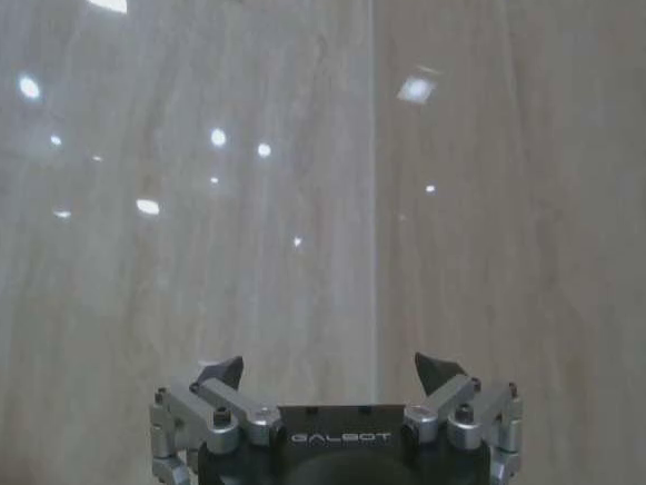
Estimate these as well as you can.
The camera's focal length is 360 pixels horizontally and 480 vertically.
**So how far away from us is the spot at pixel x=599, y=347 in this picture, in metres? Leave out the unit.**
0.214

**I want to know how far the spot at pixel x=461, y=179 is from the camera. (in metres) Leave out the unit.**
0.359

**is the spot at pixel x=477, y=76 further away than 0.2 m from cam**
Yep

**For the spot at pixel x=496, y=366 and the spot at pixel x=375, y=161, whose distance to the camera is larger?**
spot at pixel x=375, y=161

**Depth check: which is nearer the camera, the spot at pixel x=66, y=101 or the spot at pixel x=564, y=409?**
spot at pixel x=564, y=409

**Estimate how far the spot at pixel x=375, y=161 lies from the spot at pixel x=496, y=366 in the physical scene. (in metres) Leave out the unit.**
0.303

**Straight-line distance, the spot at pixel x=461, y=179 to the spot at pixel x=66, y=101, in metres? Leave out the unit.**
0.453

